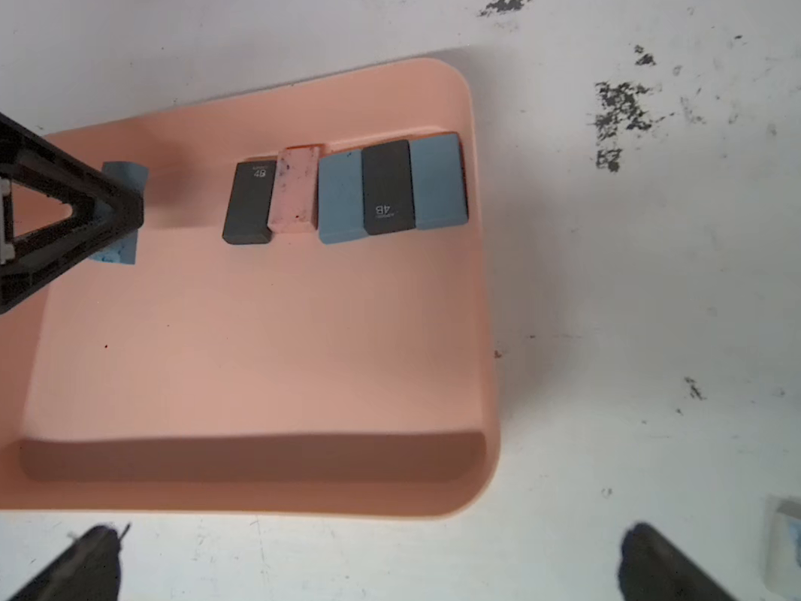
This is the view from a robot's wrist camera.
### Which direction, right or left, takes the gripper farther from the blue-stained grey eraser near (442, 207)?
Left.

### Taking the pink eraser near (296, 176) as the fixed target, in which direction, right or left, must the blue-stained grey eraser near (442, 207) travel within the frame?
Left.

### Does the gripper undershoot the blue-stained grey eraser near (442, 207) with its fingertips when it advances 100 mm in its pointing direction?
Yes.

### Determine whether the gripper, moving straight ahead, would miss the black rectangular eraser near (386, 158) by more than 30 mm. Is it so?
No.

